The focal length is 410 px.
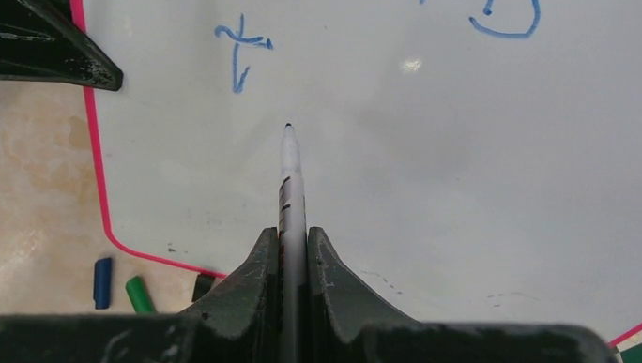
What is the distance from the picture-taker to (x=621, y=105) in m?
0.211

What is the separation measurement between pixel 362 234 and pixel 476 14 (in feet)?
0.503

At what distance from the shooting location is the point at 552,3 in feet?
0.602

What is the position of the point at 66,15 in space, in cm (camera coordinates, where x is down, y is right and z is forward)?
(-8.4, -12.9, 19.9)

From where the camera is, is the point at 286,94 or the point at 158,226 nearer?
the point at 286,94

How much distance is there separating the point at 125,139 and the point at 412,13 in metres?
0.187

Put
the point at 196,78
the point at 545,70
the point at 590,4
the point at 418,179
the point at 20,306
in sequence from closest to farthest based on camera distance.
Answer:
the point at 590,4 < the point at 545,70 < the point at 196,78 < the point at 418,179 < the point at 20,306

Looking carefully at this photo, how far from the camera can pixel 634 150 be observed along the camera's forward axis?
226mm

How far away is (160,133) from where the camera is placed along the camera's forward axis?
0.820 feet

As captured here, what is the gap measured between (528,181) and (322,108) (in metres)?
0.131

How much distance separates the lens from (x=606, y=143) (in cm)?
22.5

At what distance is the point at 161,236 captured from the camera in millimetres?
312

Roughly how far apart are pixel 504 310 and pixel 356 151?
0.179 m

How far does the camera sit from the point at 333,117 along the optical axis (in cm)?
23.1

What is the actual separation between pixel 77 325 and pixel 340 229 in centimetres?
25.1

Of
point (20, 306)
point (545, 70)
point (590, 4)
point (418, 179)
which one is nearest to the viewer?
point (590, 4)

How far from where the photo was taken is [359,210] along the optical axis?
0.884 ft

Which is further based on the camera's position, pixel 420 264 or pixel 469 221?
pixel 420 264

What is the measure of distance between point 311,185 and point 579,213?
168mm

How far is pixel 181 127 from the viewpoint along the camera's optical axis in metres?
0.246

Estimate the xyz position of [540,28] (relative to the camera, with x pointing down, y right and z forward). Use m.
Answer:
(-0.072, 0.102, 0.191)

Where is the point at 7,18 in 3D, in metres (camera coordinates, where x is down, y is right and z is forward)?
(-0.078, -0.149, 0.185)

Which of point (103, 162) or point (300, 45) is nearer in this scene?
point (300, 45)
